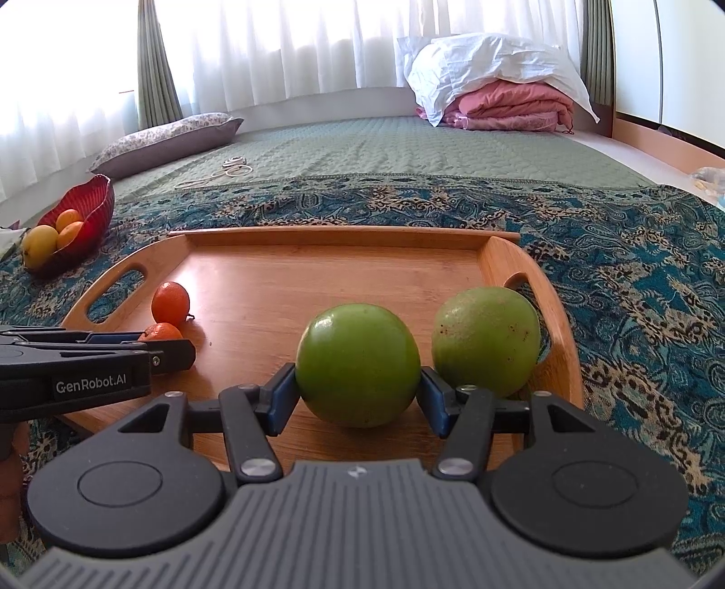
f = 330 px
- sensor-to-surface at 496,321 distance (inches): 5.6
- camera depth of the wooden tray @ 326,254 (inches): 12.2
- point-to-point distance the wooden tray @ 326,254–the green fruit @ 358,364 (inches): 8.2
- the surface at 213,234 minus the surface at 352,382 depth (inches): 9.1
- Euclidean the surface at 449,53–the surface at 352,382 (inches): 53.0
